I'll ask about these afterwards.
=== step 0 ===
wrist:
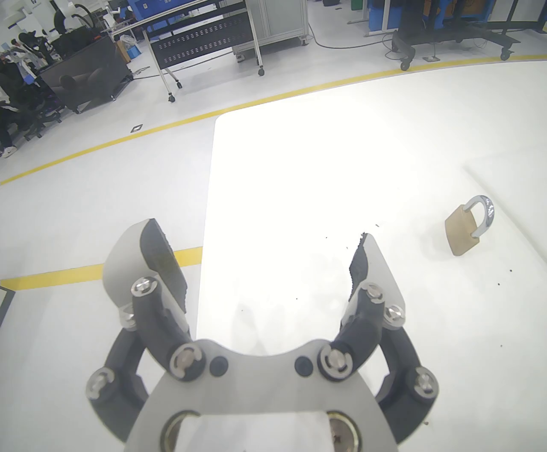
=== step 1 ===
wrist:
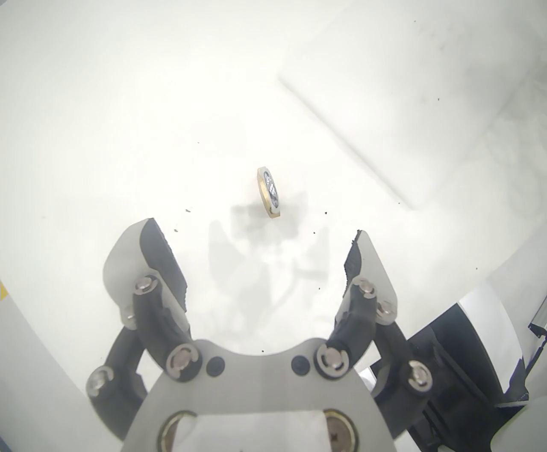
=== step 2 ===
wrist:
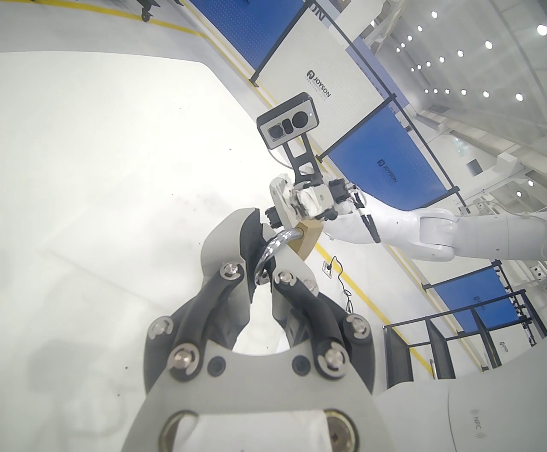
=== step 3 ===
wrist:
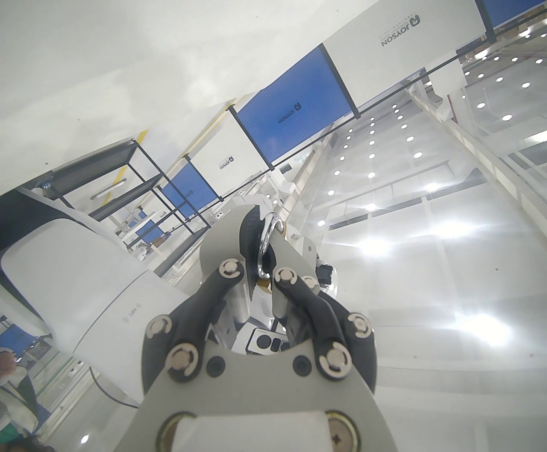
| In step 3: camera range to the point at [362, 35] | 2.17 m |
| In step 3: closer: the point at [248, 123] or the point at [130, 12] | The point at [130, 12] |
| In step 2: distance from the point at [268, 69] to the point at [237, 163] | 3.07 m |
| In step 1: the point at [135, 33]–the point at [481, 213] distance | 0.43 m |
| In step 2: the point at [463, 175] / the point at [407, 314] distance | 3.13 m |
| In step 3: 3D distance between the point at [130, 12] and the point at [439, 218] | 5.76 m |
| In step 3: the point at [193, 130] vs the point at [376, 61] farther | The point at [193, 130] |
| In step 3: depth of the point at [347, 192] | 6.54 m |
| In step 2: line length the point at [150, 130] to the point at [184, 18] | 3.47 m |
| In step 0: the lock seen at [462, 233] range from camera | 0.20 m |
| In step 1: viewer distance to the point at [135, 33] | 0.20 m |
